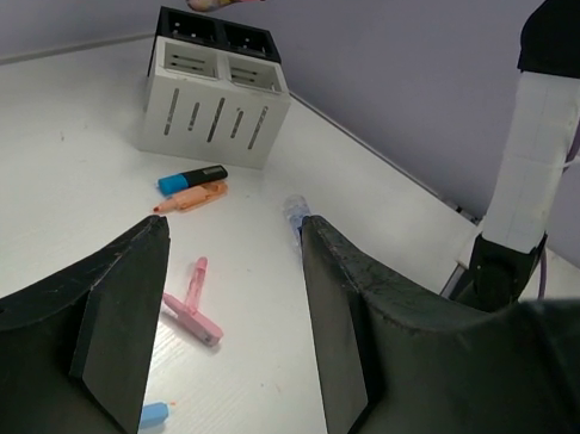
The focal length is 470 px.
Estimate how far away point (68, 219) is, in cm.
53.2
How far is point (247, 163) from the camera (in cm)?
70.2
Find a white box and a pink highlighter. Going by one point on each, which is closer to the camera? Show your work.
White box: pixel (217, 105), depth ≈ 62.4 cm
Pink highlighter: pixel (191, 317), depth ≈ 46.8 cm
Comparison: 46.8 < 62.4
Answer: pink highlighter
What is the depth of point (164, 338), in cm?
46.3
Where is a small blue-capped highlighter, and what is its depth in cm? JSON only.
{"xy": [178, 183], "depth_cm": 61.5}
